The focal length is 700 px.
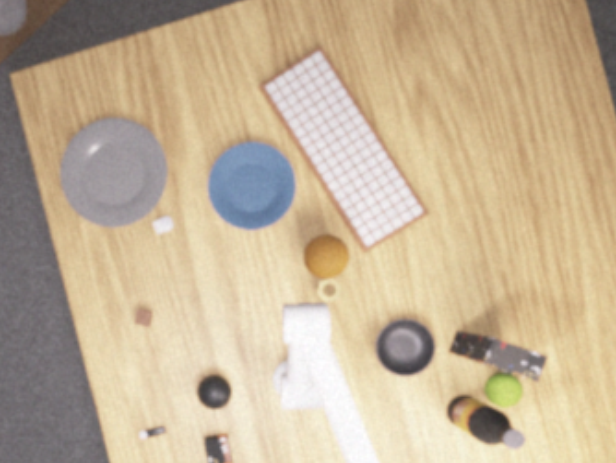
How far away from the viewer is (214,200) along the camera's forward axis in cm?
128.2

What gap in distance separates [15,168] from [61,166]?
38.85 inches

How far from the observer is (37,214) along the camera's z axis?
212.2 cm

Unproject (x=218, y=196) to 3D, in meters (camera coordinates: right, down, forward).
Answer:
(-0.164, -0.064, 1.288)

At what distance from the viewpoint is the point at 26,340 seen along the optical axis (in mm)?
2086

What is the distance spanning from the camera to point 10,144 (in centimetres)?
213.1

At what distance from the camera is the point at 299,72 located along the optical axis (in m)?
1.31

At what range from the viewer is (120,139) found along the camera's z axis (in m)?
1.28

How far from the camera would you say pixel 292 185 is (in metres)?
1.30

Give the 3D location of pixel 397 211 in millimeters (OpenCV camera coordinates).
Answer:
(150, -33, 1315)

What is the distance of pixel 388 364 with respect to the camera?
1.29 metres

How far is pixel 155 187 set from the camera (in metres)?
1.28

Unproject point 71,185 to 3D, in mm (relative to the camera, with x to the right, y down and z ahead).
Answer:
(-439, -90, 1263)
